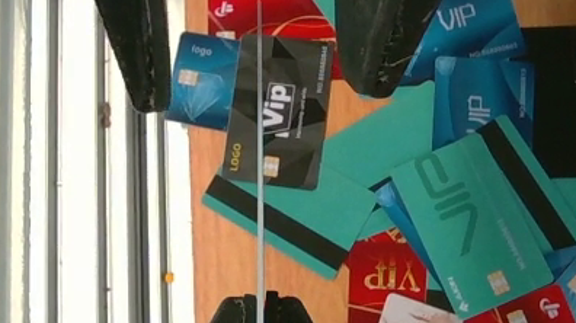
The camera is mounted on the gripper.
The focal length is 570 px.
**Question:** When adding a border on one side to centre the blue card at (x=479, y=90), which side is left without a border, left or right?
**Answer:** Left.

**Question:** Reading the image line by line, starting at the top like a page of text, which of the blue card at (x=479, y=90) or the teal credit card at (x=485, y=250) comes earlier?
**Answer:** The blue card.

